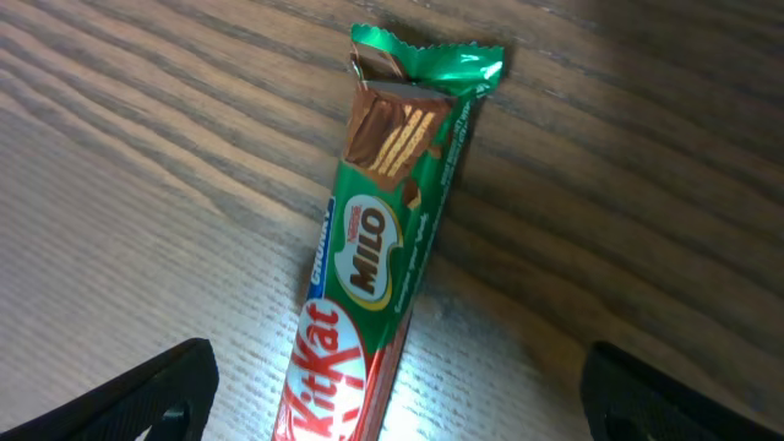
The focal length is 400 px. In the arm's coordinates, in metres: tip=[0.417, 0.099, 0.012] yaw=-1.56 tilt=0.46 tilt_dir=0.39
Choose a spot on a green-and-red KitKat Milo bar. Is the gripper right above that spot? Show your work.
Green-and-red KitKat Milo bar: pixel (385, 245)
Where the gripper would land: (395, 353)
Error right in the picture ≈ -0.002 m
Error up in the picture ≈ 0.027 m
Picture right, in the arm's axes = (cos(yaw), sin(yaw)) = (cos(-1.56), sin(-1.56)) = (0.011, -1.000)
Picture up, in the arm's axes = (-sin(yaw), cos(yaw)) = (1.000, 0.011)
Move = error right × picture right + error up × picture up = -0.002 × (0.011, -1.000) + 0.027 × (1.000, 0.011) = (0.027, 0.002) m
New position = tip + move = (0.417, 0.099) + (0.027, 0.002) = (0.444, 0.101) m
Length of the move = √(0.027² + 0.002²) = 0.027 m
Lined up (within 0.02 m)? 0.027 ≥ 0.02, so no
